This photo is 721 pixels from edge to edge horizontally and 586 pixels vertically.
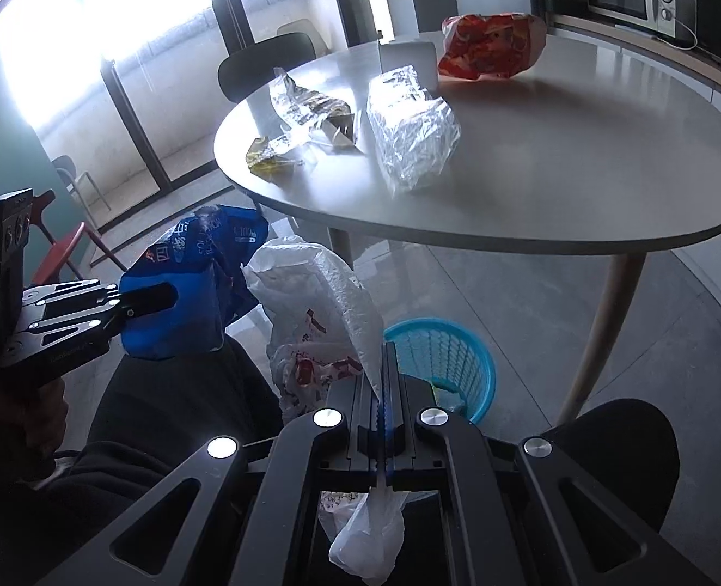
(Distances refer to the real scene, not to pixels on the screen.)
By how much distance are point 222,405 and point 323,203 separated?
10.60 inches

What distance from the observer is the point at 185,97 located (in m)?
2.122

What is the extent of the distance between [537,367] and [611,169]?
0.740 m

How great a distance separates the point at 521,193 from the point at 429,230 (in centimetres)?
6.3

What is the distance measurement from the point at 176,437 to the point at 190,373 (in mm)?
94

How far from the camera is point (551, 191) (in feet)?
0.558

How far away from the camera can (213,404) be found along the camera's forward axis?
0.333m

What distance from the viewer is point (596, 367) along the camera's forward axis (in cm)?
41.7

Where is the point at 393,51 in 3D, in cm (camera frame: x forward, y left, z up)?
(27.1, -3.1, 24.0)

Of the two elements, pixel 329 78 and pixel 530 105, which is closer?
pixel 530 105

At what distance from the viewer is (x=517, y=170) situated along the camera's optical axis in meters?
0.189

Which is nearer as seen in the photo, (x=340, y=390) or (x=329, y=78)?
(x=340, y=390)

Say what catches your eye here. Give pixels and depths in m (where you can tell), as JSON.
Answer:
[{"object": "blue basket", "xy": [443, 363], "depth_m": 0.762}, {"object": "blue wrapper", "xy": [189, 292], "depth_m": 0.219}, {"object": "white plastic bag", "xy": [325, 318]}]

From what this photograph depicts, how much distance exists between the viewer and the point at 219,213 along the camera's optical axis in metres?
0.250

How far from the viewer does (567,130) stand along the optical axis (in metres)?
0.213

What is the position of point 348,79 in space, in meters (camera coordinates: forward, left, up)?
(0.406, 0.021, 0.300)

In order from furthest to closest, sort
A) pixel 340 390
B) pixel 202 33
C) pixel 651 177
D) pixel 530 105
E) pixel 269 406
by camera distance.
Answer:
pixel 202 33 > pixel 269 406 > pixel 530 105 > pixel 651 177 > pixel 340 390

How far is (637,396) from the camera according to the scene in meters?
0.635
